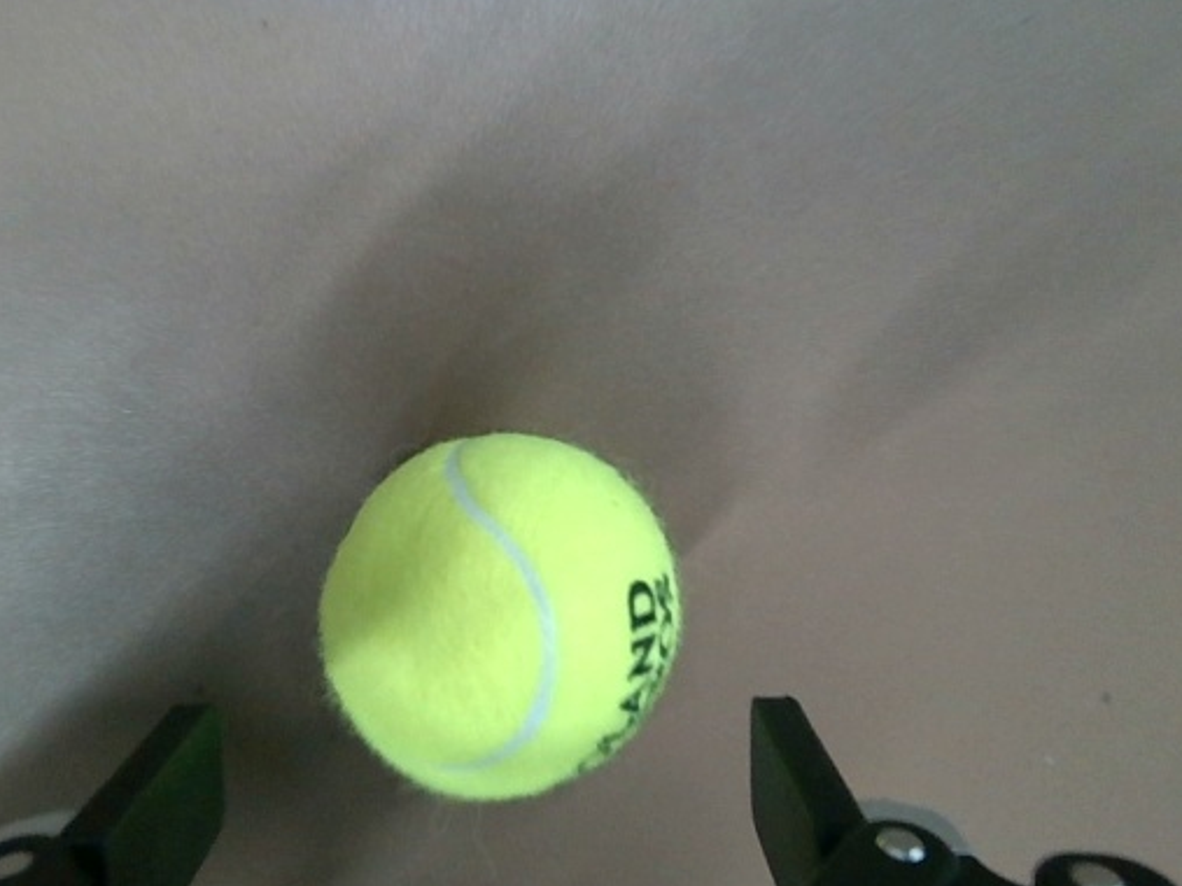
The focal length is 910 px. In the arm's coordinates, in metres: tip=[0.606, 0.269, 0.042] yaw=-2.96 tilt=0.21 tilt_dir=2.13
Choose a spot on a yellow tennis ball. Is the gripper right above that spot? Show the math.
Yellow tennis ball: at (502, 605)
Spot straight below the gripper: (486, 716)
Error right in the picture ≈ 0.003 m
Error up in the picture ≈ 0.029 m
Picture right, in the arm's axes = (cos(yaw), sin(yaw)) = (cos(-2.96), sin(-2.96)) = (-0.984, -0.181)
Picture up, in the arm's axes = (-sin(yaw), cos(yaw)) = (0.181, -0.984)
Move = error right × picture right + error up × picture up = 0.003 × (-0.984, -0.181) + 0.029 × (0.181, -0.984) = (0.002, -0.029) m
Target = tip + move = (0.606, 0.269) + (0.002, -0.029) = (0.608, 0.240) m
Distance to move = √(0.002² + (-0.029)²) = 0.029 m
Lined up (within 0.02 m)? 0.029 ≥ 0.02, so no
